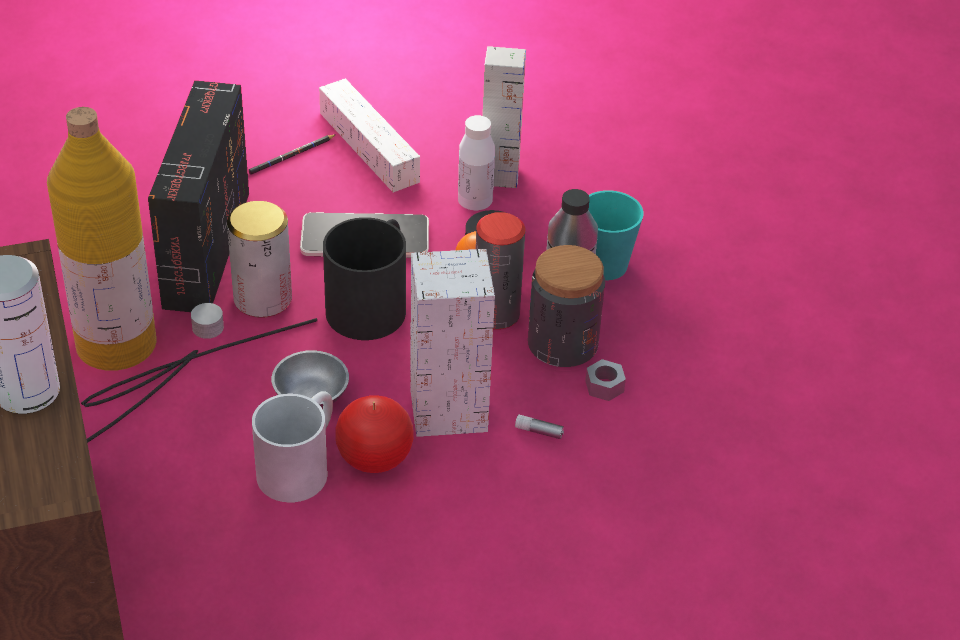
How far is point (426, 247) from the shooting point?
2072 mm

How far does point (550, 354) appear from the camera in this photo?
1930 millimetres

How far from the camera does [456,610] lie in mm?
1703

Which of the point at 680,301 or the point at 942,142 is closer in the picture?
the point at 680,301

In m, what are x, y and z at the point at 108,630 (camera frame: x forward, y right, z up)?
(1.480, -0.310, -0.259)

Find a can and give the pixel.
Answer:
[504,263]

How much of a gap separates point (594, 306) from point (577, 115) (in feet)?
1.51

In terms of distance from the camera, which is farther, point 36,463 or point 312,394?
point 312,394

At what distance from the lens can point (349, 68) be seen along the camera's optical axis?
2339mm

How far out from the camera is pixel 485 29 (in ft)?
7.92

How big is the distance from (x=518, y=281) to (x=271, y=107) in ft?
1.66

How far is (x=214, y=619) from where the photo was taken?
1687 mm

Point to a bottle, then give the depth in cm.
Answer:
(101,247), 180.1 cm

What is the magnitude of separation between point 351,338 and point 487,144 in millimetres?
294

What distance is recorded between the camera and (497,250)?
6.237 feet

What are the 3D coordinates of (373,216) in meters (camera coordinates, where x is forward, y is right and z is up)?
(2.110, -0.127, 0.123)

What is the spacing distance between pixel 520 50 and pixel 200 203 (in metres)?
0.43

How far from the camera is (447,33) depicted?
2404 millimetres

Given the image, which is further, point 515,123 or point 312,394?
point 515,123
